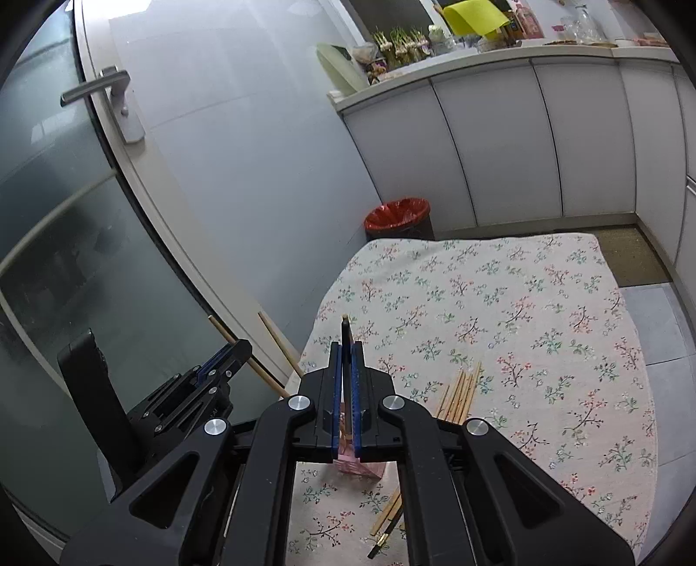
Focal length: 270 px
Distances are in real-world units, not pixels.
The spot at <215, 154> and the spot at <310, 282> sit about 43.9 centimeters from each other.
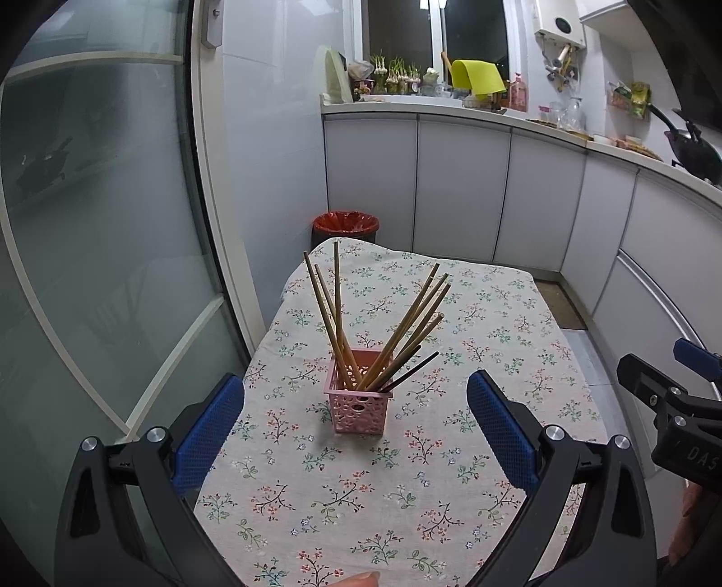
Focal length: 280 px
The spot at <165, 334> and the spot at <223, 202> sit about 20.0 centimeters from each other.
